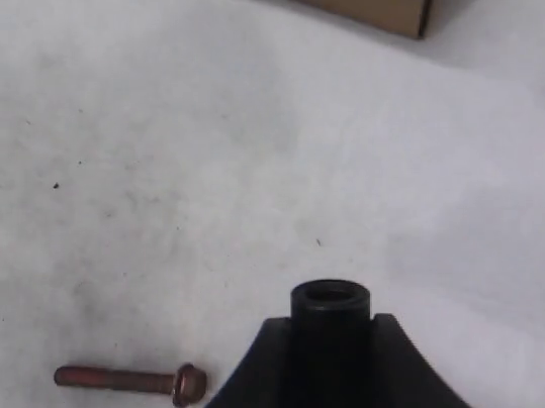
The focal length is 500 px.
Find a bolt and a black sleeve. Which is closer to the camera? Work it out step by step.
Bolt: at (130, 380), depth: about 23.8 cm
Black sleeve: at (329, 376), depth: about 10.2 cm
Compare the depths: 10.2 < 23.8
Closer: black sleeve
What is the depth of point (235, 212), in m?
0.25
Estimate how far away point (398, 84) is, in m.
0.25
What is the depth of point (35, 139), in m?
0.27
